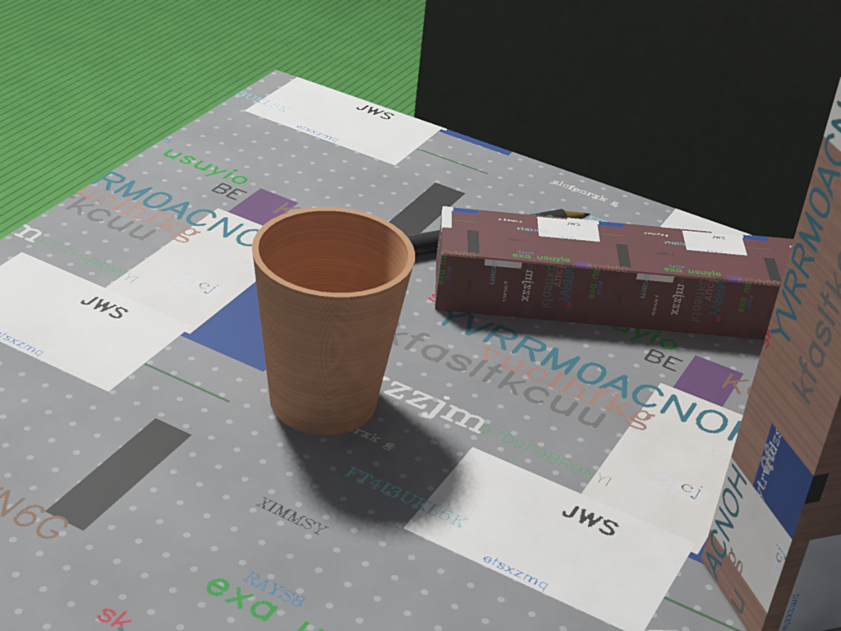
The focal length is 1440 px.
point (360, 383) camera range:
0.68 m
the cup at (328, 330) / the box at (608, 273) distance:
0.19 m
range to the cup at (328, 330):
0.65 m
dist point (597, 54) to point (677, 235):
0.39 m
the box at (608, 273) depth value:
0.77 m
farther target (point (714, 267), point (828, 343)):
Point (714, 267)
